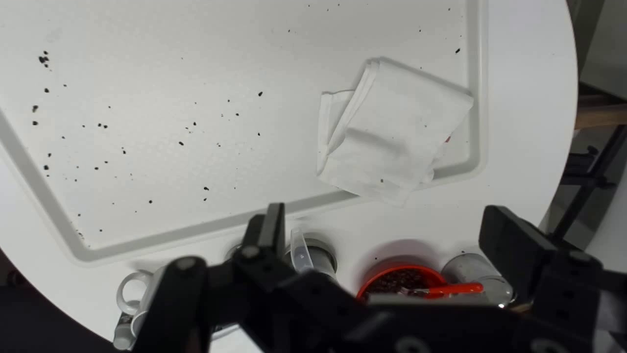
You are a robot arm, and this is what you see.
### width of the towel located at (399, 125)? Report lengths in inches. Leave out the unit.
7.5

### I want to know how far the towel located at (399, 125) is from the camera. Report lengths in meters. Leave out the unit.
0.502

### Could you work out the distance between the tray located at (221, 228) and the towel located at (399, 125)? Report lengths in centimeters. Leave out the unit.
30.9

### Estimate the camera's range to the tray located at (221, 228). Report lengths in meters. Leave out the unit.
0.558

